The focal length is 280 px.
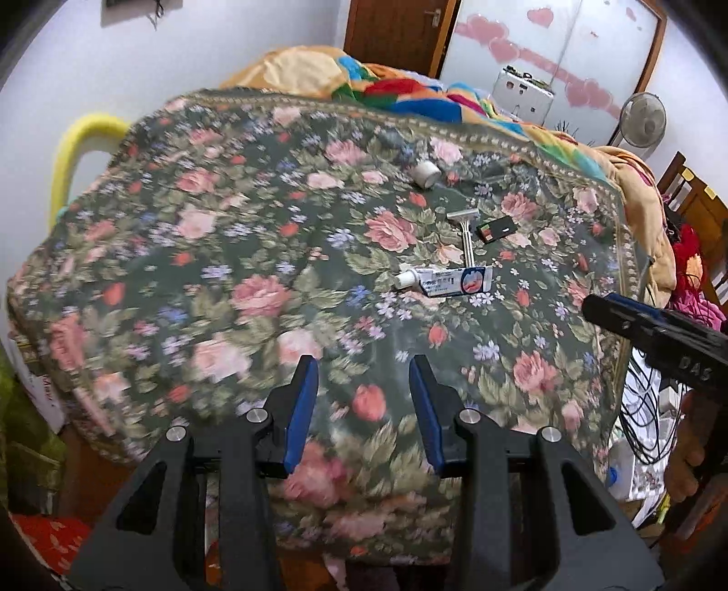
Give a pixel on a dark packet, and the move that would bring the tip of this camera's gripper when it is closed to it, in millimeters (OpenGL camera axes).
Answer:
[499,228], offset (178, 120, -201)

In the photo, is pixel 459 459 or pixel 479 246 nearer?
pixel 459 459

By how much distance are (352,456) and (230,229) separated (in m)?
0.260

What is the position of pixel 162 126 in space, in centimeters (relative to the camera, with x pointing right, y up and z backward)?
(-38.1, 31.5, -35.2)

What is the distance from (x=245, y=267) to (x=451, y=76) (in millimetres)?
2025

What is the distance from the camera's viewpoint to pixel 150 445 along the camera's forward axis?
0.515ft

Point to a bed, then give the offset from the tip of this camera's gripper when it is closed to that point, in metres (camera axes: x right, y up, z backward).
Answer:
(237,255), offset (-0.130, 0.074, -0.133)

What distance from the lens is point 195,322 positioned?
214 mm

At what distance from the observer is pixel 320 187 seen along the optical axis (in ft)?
1.124

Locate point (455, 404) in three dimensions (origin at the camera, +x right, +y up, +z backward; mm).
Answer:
(31, -38, -86)

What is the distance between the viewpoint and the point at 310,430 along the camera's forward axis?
182 mm

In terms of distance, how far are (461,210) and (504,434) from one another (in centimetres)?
33.3

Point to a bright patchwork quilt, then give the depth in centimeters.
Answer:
(410, 91), 47.9 centimeters

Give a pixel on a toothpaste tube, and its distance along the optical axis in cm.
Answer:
(444, 280), 26.1 cm

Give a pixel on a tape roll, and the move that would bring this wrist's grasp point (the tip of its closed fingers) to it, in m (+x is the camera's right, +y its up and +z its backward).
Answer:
[427,174], offset (0.084, 0.194, -0.214)

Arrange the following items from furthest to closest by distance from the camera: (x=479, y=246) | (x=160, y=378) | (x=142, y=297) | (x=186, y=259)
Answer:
(x=479, y=246), (x=186, y=259), (x=142, y=297), (x=160, y=378)

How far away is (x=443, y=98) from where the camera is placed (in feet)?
1.421

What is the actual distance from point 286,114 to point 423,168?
256 millimetres

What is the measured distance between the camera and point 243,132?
38.5 cm

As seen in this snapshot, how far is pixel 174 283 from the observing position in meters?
0.231

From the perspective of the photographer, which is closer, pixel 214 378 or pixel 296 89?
pixel 214 378

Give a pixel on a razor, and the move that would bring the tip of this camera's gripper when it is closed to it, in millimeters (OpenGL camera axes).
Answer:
(465, 232), offset (122, 108, -185)

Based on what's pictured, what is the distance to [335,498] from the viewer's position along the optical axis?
0.555ft
